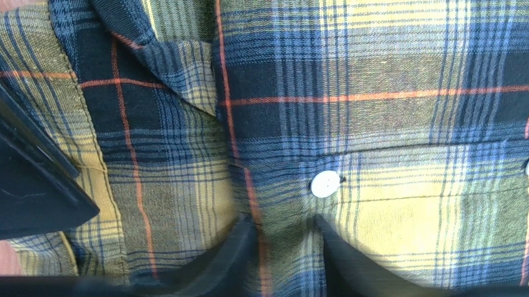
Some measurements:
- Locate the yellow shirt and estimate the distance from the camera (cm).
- <383, 111>, 14 centimetres
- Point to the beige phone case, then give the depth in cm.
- I can't spot any beige phone case.
